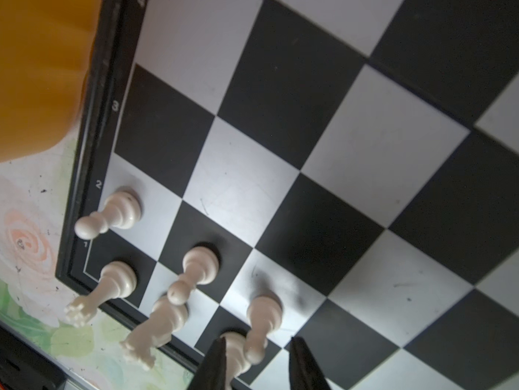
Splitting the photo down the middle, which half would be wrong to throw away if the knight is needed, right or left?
left
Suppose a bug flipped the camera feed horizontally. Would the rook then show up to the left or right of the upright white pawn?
right
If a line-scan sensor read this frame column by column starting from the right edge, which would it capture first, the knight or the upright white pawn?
the upright white pawn
